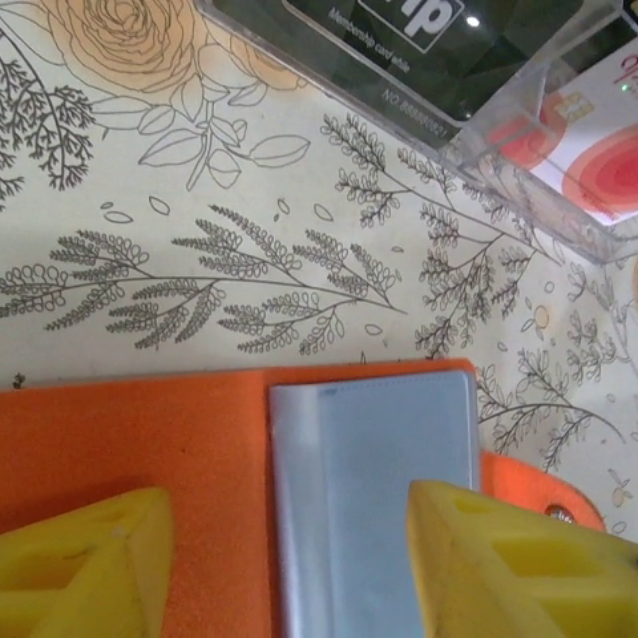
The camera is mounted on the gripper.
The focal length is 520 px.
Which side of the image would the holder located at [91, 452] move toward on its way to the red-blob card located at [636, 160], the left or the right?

Right

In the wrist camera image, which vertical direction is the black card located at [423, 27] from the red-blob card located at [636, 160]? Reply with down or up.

Up

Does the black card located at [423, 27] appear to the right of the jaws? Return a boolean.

True

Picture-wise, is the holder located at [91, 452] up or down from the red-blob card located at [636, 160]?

Down

